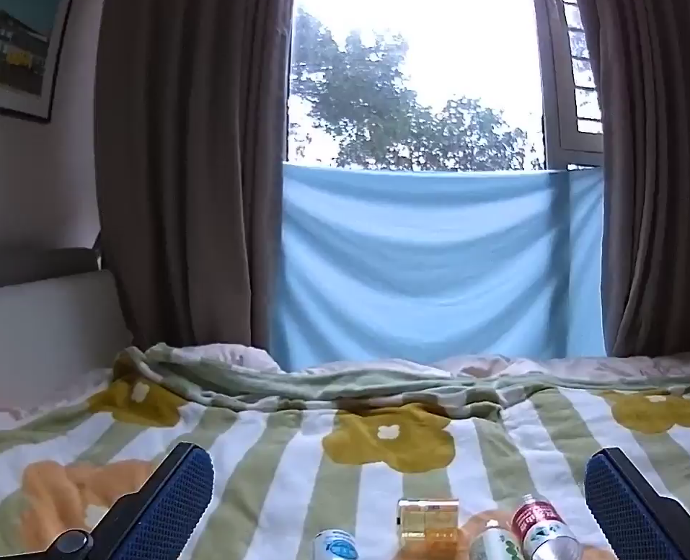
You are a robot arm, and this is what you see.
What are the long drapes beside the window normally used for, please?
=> Blocking light and giving privacy.
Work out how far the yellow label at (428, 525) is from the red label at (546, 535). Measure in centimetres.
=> I get 15.5 centimeters.
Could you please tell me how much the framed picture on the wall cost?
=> Can't tell from the photo.
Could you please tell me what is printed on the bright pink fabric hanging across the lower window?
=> The fabric hanging across the lower window is light blue, not pink, and it looks plain.
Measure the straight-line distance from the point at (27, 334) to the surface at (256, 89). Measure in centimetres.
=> Somewhere around 90.6 centimeters.
